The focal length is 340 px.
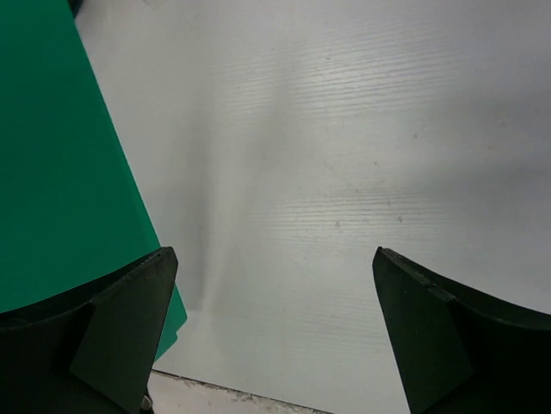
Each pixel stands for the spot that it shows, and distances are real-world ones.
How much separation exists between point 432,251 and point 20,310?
273mm

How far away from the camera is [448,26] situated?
22.9 centimetres

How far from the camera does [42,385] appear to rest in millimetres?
67

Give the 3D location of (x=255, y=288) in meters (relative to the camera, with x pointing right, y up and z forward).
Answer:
(-0.018, -0.087, 0.358)

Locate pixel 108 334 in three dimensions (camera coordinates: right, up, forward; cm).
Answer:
(-4.4, -3.5, 9.1)

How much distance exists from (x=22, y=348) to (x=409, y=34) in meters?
0.272

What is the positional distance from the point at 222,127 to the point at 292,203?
0.317 feet

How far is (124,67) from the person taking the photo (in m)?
0.343

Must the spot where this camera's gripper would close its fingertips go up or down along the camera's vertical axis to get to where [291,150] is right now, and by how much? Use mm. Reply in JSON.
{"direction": "up", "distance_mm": 69}

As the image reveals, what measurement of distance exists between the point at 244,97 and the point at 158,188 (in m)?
0.143

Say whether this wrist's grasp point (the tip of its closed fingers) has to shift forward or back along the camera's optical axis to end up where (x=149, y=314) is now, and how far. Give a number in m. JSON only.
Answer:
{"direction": "back", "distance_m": 0.030}

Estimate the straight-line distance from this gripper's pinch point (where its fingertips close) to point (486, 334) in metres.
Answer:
0.093

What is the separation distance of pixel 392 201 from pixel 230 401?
32.8 centimetres

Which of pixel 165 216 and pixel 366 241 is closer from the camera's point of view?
pixel 366 241

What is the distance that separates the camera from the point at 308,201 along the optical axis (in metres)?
0.306

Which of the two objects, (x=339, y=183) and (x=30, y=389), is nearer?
(x=30, y=389)

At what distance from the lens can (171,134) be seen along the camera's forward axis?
0.343 m

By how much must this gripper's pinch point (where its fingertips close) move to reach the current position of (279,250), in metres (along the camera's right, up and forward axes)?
(0.007, -0.023, 0.183)

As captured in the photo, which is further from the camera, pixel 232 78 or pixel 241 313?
pixel 241 313

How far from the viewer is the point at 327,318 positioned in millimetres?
333

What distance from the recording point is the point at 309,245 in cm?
31.8

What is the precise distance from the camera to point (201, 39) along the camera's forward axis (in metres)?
0.302

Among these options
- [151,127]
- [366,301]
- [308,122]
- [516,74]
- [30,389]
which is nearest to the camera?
[30,389]

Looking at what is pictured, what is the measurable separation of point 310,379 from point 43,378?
345mm

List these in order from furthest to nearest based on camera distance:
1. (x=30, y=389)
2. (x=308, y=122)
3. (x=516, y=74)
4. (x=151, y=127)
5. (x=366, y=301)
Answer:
(x=151, y=127) > (x=366, y=301) > (x=308, y=122) > (x=516, y=74) > (x=30, y=389)

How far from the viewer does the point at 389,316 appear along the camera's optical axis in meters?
0.125

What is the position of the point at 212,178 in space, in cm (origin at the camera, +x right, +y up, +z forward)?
(-6.0, 2.7, 33.9)
